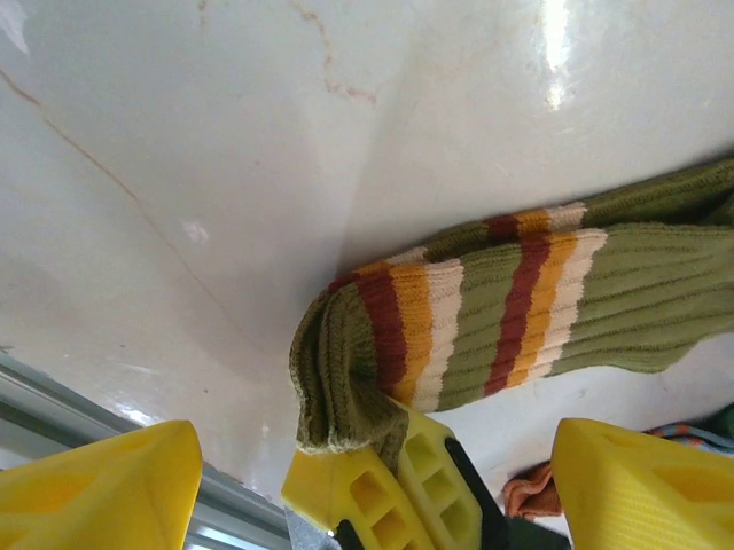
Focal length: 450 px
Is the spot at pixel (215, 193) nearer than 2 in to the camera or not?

nope

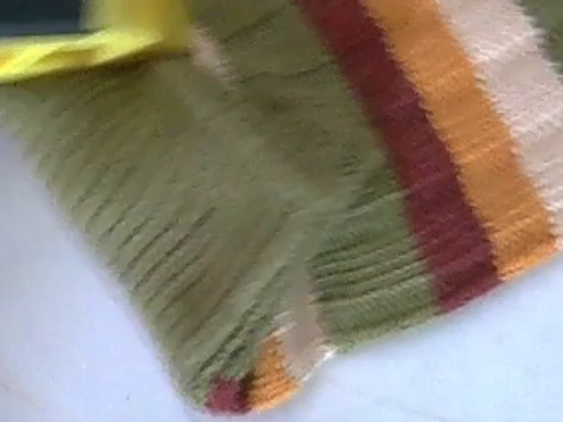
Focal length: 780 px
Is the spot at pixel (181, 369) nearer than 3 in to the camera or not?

nope

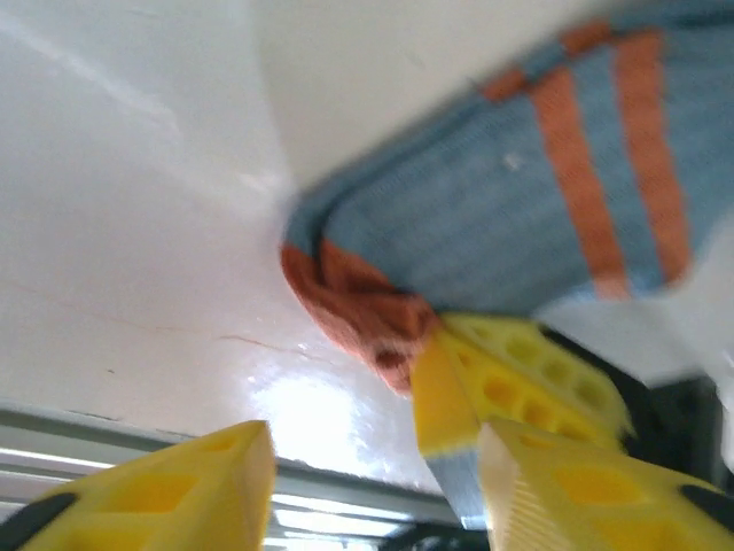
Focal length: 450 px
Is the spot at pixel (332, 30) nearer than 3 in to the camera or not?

nope

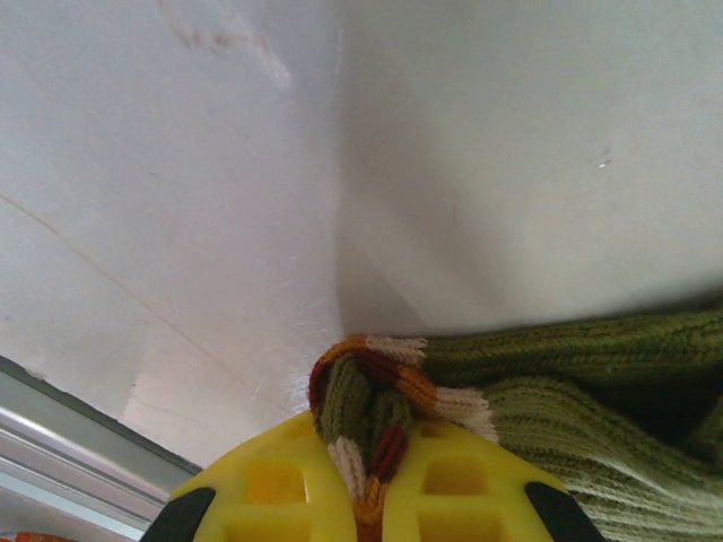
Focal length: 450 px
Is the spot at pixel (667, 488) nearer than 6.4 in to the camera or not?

yep

